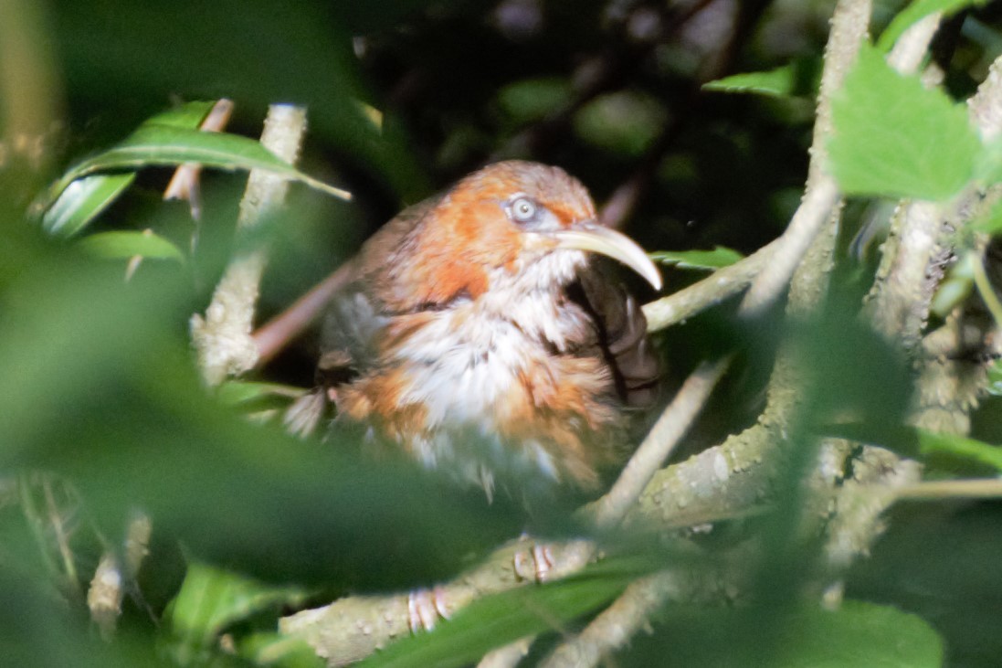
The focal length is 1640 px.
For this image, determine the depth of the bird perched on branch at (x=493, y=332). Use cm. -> 45.5
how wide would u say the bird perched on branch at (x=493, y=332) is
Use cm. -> 9.1
